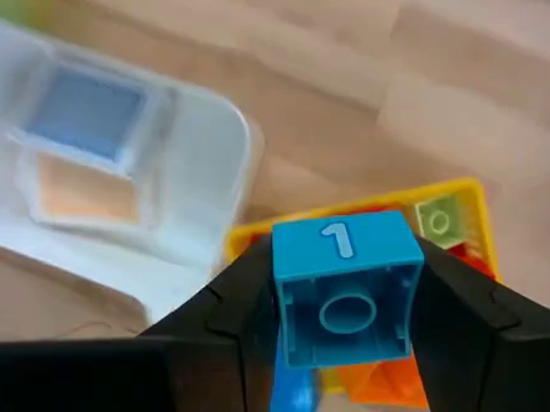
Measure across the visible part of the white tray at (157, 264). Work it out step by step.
Real size ≈ 14.0 cm
Edges: (34, 259), (103, 57)
Size in the image = sqrt((103 - 34)^2 + (259 - 57)^2) = 213 px
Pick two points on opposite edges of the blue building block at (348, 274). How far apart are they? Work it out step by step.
Real size ≈ 3.5 cm
Edges: (343, 217), (358, 363)
Size in the image = sqrt((358 - 343)^2 + (363 - 217)^2) = 147 px
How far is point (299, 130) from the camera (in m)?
0.29
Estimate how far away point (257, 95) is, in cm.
28.6
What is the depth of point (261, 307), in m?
0.07
